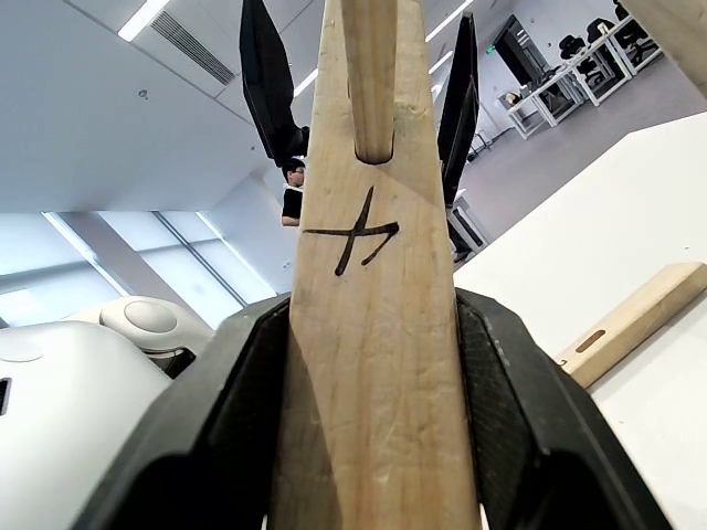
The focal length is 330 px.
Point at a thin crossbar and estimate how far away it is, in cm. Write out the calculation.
Position in the image: (369, 77)
Edge pixels: (348, 82), (394, 82)
Size in pixels = 394 − 348 = 46 px
True size ≈ 1.2 cm
Distance = focal length × true size / size in pixels = 330 × 1.2 / 46 = 8.6 cm
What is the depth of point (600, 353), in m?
0.29
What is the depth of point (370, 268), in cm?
8.8
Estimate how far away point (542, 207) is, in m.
0.76
